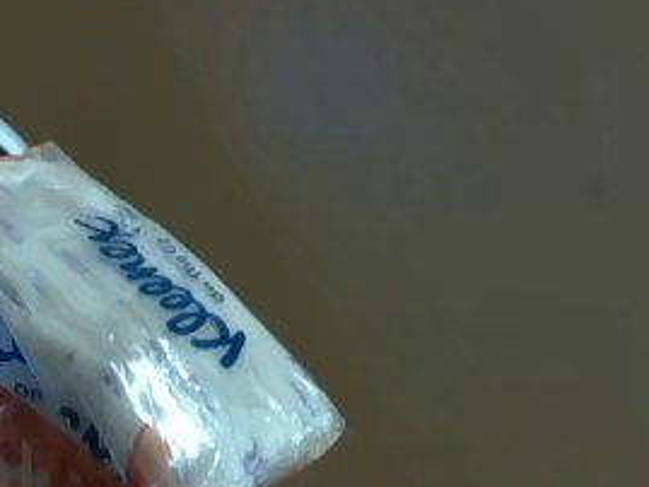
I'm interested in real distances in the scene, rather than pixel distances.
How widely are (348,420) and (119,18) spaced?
0.477ft

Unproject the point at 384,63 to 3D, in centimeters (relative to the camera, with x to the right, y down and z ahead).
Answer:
(1.4, -4.5, 20.2)

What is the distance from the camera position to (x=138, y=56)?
214 millimetres

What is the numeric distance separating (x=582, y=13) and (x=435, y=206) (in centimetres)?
5.8

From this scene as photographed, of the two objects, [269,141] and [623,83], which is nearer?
[623,83]

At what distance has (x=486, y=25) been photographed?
7.62 inches

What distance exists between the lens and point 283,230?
0.231 metres

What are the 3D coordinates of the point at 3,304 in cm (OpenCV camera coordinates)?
(-3.8, 0.7, 8.7)

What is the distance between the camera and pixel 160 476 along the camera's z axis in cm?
7.9

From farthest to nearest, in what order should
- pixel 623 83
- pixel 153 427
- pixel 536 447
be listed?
pixel 536 447 > pixel 623 83 > pixel 153 427

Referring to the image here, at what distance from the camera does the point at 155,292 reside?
0.304 ft

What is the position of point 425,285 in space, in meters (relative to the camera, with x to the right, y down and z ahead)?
(0.027, 0.012, 0.231)

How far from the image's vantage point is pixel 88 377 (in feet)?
0.274

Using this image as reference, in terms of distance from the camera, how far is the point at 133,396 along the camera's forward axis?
83 millimetres

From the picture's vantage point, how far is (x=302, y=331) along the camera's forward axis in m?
0.248

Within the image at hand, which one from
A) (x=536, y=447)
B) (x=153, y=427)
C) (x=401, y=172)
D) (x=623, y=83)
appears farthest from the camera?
(x=536, y=447)

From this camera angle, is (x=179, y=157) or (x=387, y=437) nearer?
(x=179, y=157)

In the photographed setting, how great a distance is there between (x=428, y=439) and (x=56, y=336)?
190 millimetres

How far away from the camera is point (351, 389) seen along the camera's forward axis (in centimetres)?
25.5

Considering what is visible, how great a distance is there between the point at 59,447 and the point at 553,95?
0.493ft

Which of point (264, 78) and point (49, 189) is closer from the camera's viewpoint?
point (49, 189)

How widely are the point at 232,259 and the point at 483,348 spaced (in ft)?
0.255

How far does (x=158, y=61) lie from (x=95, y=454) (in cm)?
14.8
